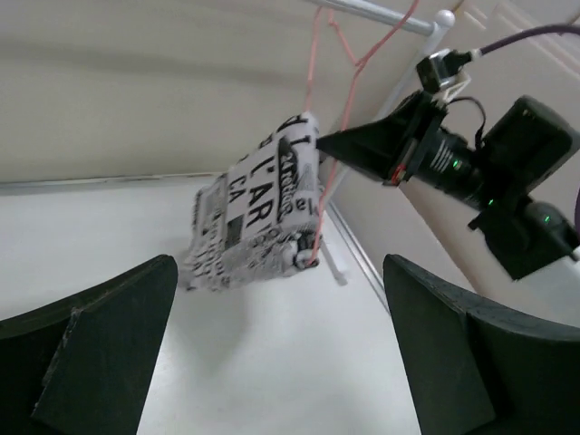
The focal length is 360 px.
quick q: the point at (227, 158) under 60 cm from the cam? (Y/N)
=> N
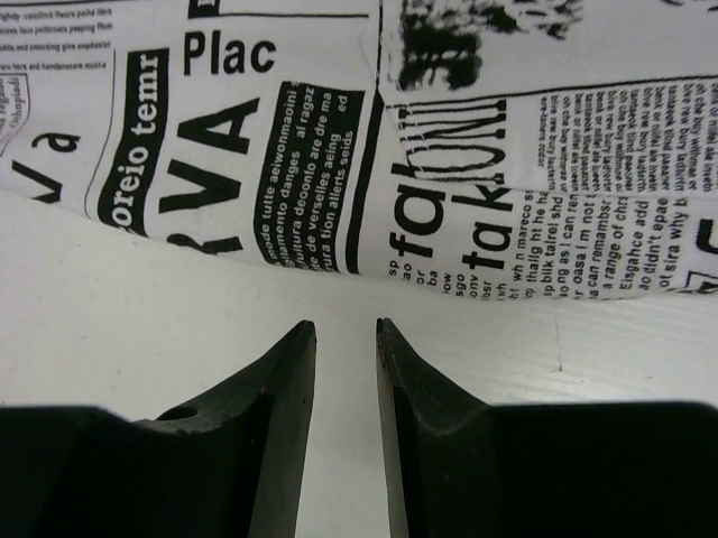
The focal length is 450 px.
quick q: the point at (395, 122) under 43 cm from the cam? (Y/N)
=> Y
